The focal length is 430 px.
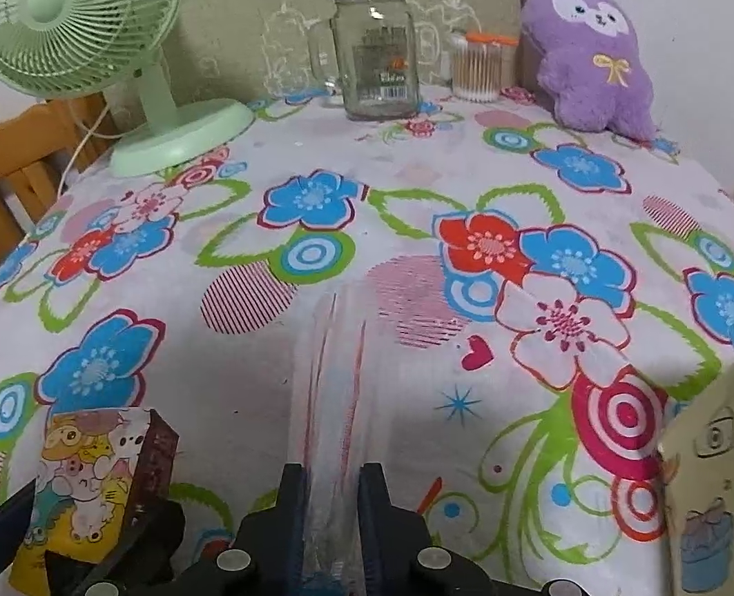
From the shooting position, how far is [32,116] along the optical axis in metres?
0.438

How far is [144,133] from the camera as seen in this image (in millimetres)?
421

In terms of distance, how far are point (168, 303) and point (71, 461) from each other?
0.127 metres

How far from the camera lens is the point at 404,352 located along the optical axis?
0.605 ft

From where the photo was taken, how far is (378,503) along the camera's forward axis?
0.094 m

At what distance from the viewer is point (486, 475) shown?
140mm

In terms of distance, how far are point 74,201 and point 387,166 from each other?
326 mm

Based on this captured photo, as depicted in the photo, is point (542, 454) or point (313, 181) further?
point (313, 181)

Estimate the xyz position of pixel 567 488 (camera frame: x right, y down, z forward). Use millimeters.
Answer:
(76, 66, 133)

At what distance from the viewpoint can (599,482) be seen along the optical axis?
13.2 centimetres

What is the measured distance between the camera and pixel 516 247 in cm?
23.2

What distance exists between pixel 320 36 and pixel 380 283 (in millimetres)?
401

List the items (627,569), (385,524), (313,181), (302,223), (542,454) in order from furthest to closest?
(313,181), (302,223), (542,454), (627,569), (385,524)

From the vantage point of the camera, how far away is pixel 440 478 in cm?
14.1

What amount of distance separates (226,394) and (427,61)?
465 millimetres

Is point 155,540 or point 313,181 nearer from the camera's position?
point 155,540

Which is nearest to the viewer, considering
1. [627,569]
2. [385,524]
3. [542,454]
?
[385,524]

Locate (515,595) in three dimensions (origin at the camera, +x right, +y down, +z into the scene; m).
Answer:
(0.031, 0.055, 0.064)

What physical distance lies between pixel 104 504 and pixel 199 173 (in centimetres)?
31.7

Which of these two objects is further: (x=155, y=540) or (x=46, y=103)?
(x=46, y=103)

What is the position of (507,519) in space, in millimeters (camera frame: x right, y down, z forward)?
(50, 74, 127)

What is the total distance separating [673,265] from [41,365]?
39.5 cm

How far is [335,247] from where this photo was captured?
243 millimetres
